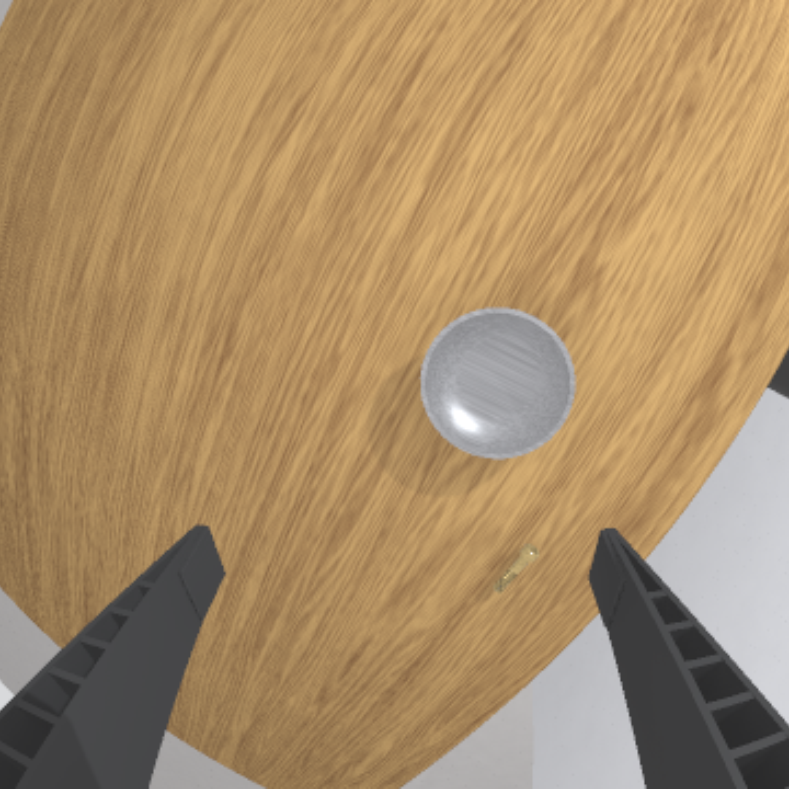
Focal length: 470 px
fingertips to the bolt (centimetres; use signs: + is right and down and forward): 6.6, 15.4, 15.2
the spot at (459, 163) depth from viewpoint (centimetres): 26.0
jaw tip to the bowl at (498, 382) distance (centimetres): 18.9
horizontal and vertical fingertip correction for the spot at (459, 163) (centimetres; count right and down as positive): 2.2, -10.5
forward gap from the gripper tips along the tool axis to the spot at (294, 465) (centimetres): 19.4
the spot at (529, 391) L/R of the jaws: right
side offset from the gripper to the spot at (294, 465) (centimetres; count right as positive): -9.4
